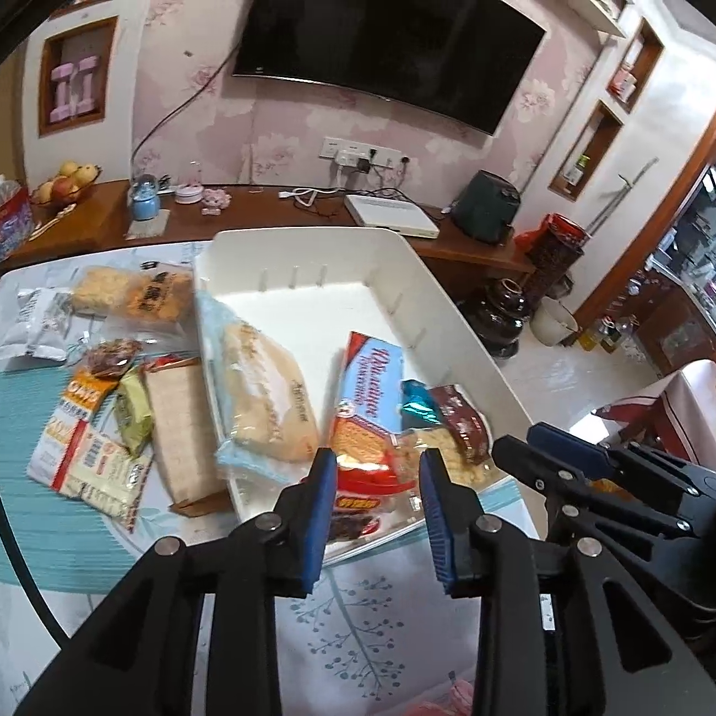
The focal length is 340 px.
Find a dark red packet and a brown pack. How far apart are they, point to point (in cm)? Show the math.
Dark red packet: pixel (461, 423), depth ≈ 28.9 cm
Brown pack: pixel (178, 428), depth ≈ 23.2 cm
Offset across the image ≈ 23.0 cm
Depth offset = 28.9 - 23.2 = 5.7 cm
Straight-line distance = sqrt(offset across the image^2 + depth offset^2) = sqrt(23.0^2 + 5.7^2) = 23.7 cm
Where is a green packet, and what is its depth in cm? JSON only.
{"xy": [132, 414], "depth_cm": 21.6}
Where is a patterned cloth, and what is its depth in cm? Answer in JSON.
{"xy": [353, 623], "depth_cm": 21.2}
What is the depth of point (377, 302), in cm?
43.2
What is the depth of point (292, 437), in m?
0.235
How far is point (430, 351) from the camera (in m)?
0.372
